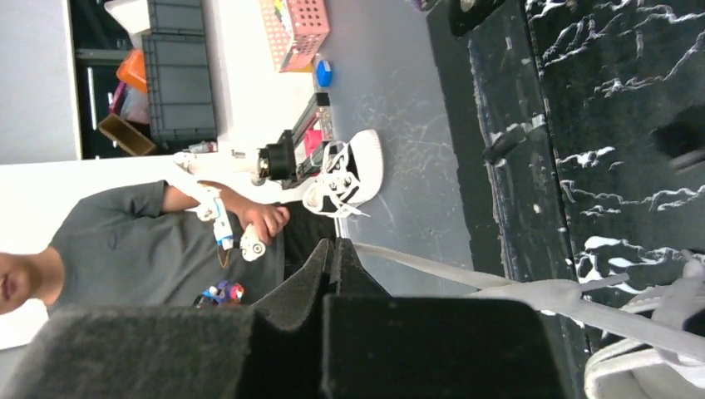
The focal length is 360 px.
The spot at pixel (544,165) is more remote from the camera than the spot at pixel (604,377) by 10.8 centimetres.
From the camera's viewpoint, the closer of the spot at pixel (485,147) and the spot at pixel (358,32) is the spot at pixel (485,147).
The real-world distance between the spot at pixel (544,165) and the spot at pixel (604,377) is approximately 16.9 centimetres.
